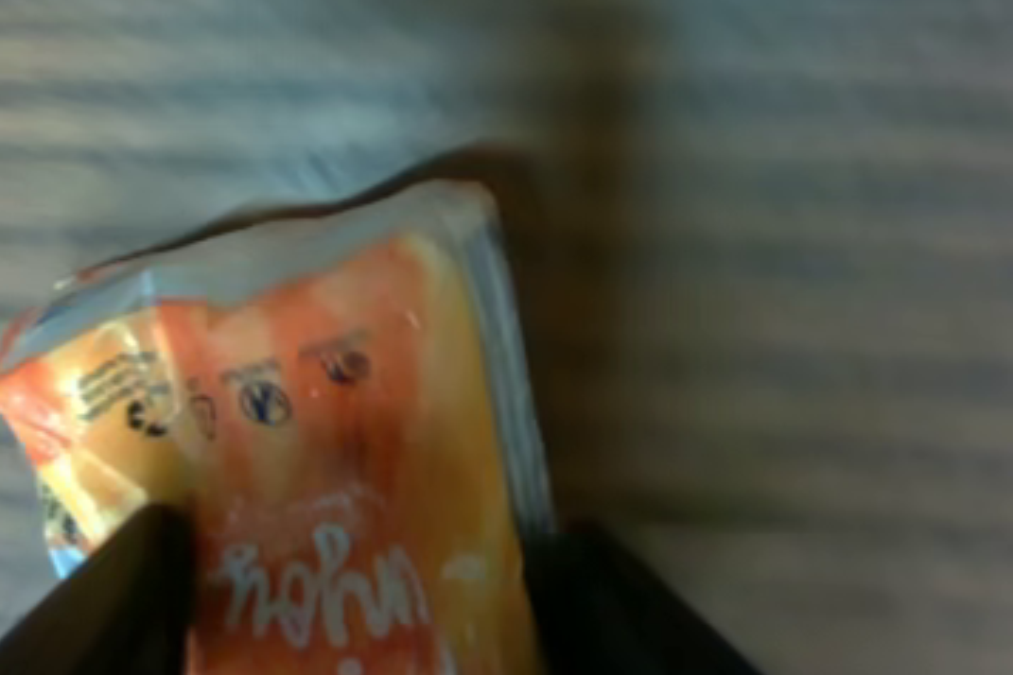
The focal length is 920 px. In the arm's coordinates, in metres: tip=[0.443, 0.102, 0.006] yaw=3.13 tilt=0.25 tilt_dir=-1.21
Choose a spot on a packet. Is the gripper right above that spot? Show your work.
Packet: at (265, 378)
Spot straight below the gripper: (379, 560)
Offset right in the picture ≈ -0.010 m
Offset up in the picture ≈ 0.021 m
Picture right, in the arm's axes = (cos(yaw), sin(yaw)) = (cos(3.13), sin(3.13)) = (-1.000, 0.012)
Picture up, in the arm's axes = (-sin(yaw), cos(yaw)) = (-0.012, -1.000)
Move = offset right * picture right + offset up * picture up = -0.010 * (-1.000, 0.012) + 0.021 * (-0.012, -1.000) = (0.010, -0.021) m
New position = tip + move = (0.443, 0.102) + (0.010, -0.021) = (0.453, 0.081) m
Distance to move = sqrt(0.010^2 + (-0.021)^2) = 0.023 m
Lined up (within 0.02 m)? 0.023 >= 0.02, so no
